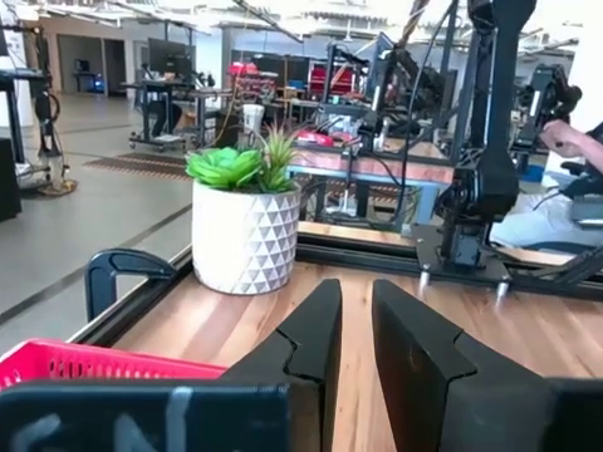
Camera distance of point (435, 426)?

6.4 centimetres

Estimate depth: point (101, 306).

48.3 centimetres

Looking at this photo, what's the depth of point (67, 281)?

224.0 centimetres

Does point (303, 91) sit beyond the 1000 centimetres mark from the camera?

nope

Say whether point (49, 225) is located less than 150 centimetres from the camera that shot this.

nope

